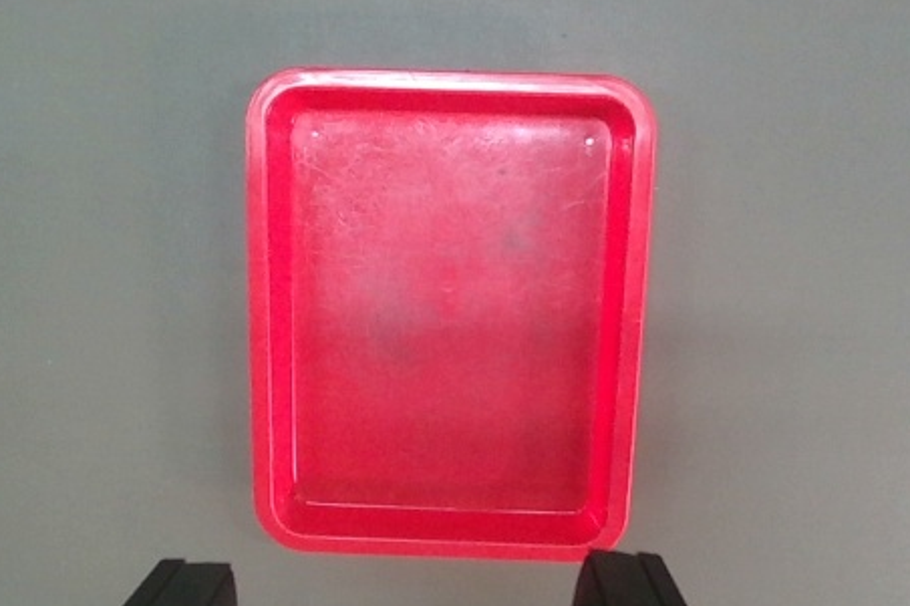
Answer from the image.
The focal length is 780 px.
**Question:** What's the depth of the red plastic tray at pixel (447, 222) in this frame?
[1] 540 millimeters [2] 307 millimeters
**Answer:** 1

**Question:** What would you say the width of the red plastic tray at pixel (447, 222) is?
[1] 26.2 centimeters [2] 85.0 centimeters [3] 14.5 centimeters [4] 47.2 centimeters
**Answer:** 1

